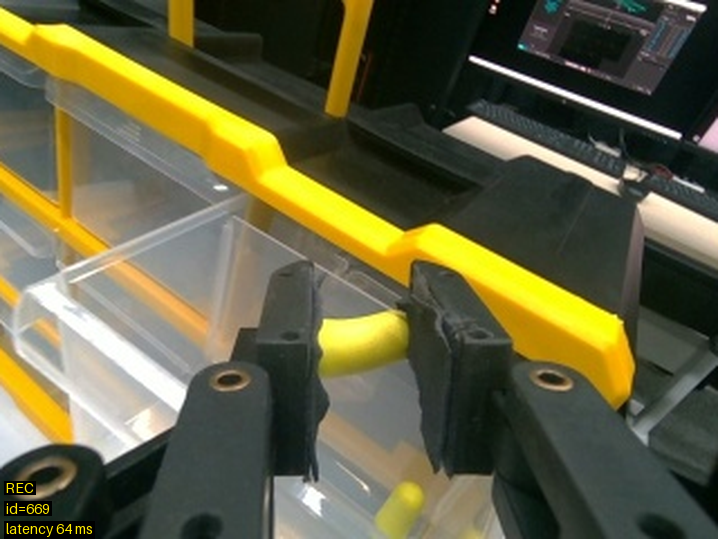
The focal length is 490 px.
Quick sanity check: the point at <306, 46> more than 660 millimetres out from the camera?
yes
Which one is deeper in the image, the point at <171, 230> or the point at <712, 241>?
the point at <712, 241>
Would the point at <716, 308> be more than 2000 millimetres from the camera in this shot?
no
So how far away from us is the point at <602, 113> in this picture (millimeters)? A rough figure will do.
1351 millimetres
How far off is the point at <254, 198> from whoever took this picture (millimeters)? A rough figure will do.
175 millimetres
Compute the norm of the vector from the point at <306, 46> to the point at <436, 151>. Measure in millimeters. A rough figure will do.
1468 millimetres
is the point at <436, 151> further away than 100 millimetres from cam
yes
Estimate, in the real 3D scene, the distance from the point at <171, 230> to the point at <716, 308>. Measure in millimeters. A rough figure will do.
1632 millimetres
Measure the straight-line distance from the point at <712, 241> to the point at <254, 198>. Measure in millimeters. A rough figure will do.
1202 millimetres
